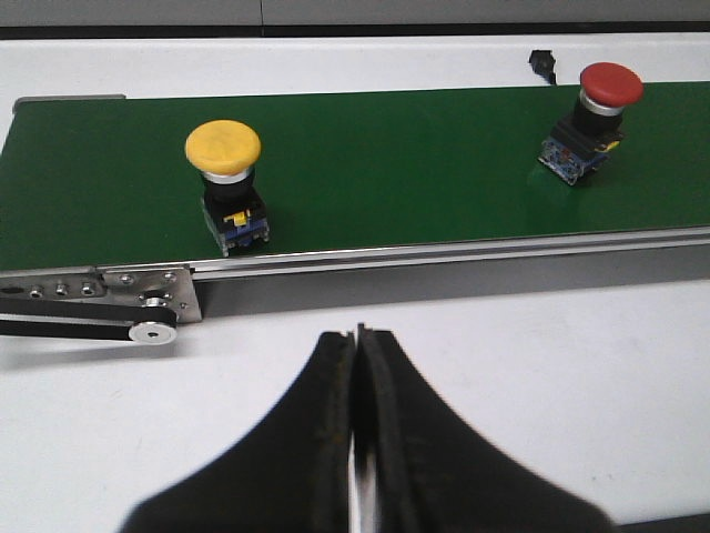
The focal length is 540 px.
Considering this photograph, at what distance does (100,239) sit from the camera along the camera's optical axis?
1.088ft

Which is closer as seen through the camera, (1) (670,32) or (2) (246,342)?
(2) (246,342)

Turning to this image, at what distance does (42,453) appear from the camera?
12.68 inches

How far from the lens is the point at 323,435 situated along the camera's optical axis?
0.075 metres

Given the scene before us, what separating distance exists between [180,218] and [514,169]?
9.07 inches

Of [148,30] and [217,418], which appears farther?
[148,30]

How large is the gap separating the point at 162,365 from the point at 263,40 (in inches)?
14.46

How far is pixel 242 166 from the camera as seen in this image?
11.02 inches

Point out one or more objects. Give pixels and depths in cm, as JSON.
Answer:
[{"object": "yellow button", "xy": [224, 183], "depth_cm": 28.9}]

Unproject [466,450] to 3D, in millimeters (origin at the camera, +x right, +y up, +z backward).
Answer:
(15, -27, -72)

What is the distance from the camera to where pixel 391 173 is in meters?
0.379

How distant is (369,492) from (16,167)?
364mm

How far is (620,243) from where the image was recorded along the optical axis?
14.50 inches

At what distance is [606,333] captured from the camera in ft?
1.293

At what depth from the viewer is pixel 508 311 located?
401 millimetres

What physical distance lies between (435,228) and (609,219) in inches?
4.64

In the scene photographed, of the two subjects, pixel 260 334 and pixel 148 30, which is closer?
pixel 260 334

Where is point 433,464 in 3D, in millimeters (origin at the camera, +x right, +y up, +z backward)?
(10, -28, -68)
